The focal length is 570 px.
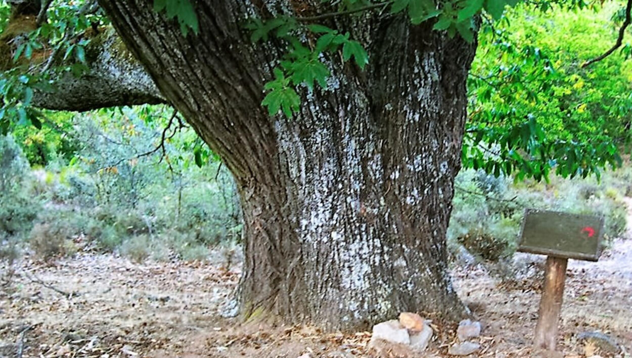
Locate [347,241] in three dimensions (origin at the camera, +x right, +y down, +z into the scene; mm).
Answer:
(179, 357, 3221)

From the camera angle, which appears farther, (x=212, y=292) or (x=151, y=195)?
(x=151, y=195)

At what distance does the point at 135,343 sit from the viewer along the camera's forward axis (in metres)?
3.32

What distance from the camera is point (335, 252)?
324 cm

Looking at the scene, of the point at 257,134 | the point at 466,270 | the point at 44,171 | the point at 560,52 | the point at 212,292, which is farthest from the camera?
the point at 44,171

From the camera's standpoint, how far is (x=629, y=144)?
531 cm

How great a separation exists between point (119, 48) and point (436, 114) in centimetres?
210

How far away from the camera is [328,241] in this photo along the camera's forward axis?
324cm

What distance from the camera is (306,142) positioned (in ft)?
10.3

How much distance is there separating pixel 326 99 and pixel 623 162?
1735cm

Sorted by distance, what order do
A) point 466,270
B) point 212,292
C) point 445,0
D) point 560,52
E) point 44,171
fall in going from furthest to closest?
point 44,171 → point 560,52 → point 466,270 → point 212,292 → point 445,0

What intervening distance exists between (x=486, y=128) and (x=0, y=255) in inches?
233

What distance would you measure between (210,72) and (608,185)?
46.6 feet

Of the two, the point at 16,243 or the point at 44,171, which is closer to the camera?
the point at 16,243

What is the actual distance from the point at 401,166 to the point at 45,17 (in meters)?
2.89

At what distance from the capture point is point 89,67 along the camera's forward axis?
149 inches

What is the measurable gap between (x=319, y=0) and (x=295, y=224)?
126 centimetres

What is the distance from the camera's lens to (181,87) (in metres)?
2.87

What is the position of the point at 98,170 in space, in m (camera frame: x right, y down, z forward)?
(-2.33, -0.09, 6.11)

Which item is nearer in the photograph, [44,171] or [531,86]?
[531,86]

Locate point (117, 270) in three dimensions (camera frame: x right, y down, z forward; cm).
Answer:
(-237, 109, 679)

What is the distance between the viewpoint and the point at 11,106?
3.18 m

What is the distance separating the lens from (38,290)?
17.7 feet
